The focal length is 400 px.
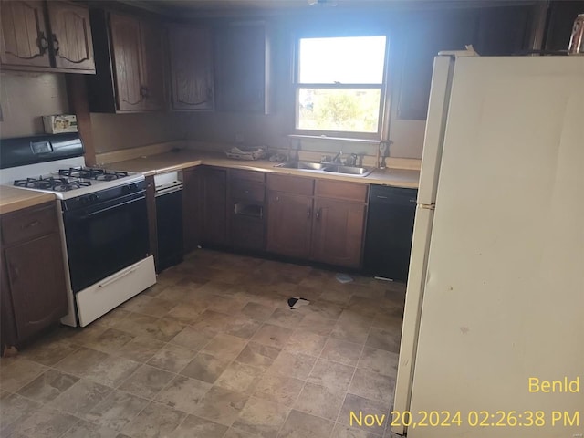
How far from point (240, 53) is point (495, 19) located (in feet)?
7.03

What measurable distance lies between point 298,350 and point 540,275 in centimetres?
147

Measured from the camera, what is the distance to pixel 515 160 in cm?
138

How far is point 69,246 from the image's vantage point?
2.48 meters

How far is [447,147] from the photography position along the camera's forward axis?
4.79 ft

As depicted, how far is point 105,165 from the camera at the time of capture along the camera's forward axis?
3.38 meters

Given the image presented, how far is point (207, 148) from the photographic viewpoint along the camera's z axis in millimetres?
4387

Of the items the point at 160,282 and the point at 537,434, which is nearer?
the point at 537,434

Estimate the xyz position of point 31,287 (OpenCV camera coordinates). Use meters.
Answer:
(-1.50, 0.40, 2.33)

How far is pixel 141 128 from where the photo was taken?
154 inches

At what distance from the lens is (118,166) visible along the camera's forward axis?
3375 mm

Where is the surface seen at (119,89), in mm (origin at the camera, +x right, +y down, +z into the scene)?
(-1350, -1013, 3176)

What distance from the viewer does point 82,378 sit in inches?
85.7

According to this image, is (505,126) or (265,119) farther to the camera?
(265,119)

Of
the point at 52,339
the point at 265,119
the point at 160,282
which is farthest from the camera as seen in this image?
the point at 265,119

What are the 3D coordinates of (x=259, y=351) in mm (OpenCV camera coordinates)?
(-197, 806, 2457)

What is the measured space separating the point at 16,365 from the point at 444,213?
2.39 m

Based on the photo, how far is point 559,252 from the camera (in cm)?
140

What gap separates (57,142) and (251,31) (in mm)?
1916

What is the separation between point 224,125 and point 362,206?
73.4 inches

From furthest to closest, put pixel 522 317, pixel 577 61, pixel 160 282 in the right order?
pixel 160 282
pixel 522 317
pixel 577 61

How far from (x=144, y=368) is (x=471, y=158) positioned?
1989 mm

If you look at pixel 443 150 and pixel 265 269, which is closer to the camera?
pixel 443 150
